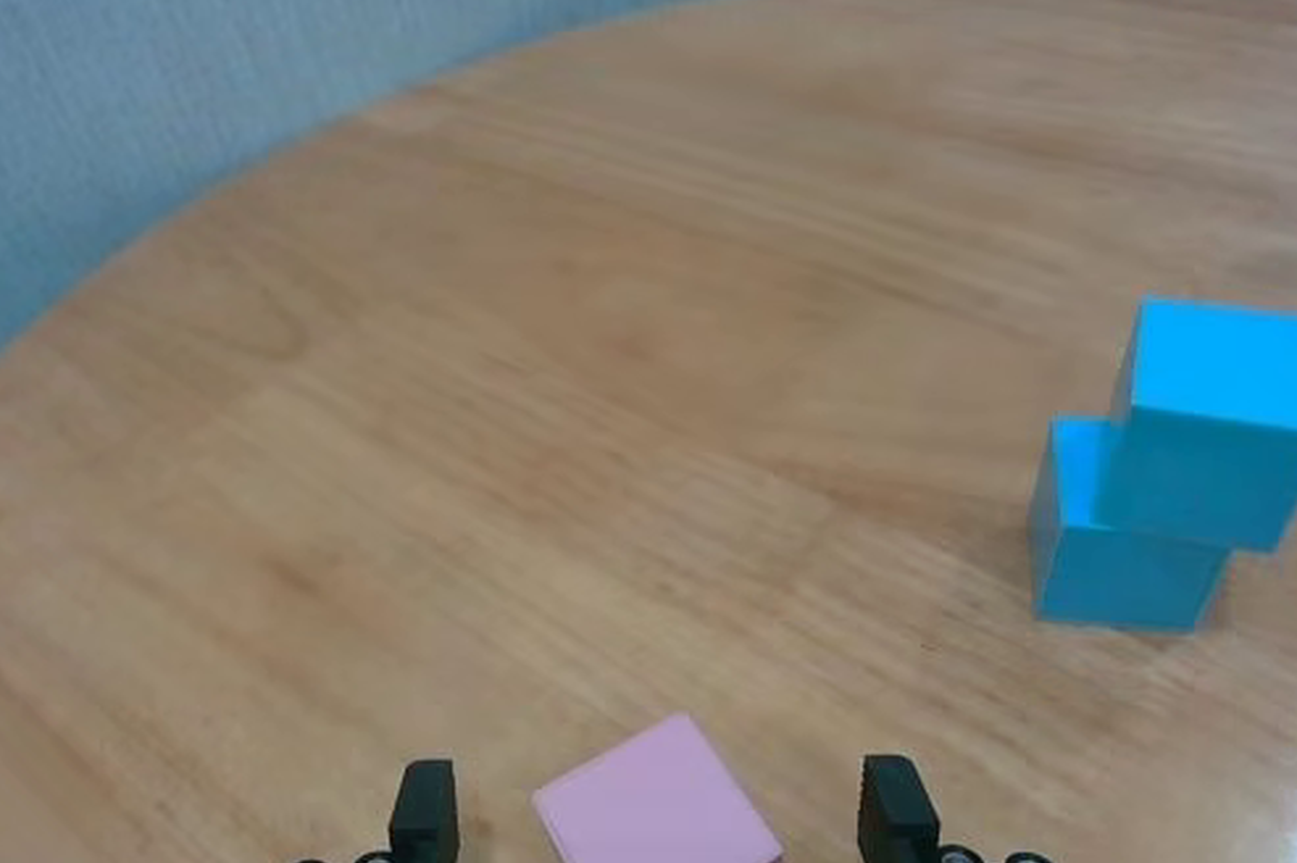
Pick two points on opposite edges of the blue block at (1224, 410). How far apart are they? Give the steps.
Actual size ≈ 4.1 cm
Edges: (1204, 540), (1241, 309)
Size in pixels = √((1241 − 1204)² + (540 − 309)²) = 234 px
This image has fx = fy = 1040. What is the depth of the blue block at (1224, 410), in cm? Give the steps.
Distance = focal length × actual size / size in pixels = 1040 × 4.1 / 234 = 18.2 cm
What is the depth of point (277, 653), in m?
0.237
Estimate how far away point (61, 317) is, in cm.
34.6
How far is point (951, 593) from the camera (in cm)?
22.2
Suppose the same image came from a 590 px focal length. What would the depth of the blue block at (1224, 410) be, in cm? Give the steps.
Distance = focal length × actual size / size in pixels = 590 × 4.1 / 234 = 10.3 cm
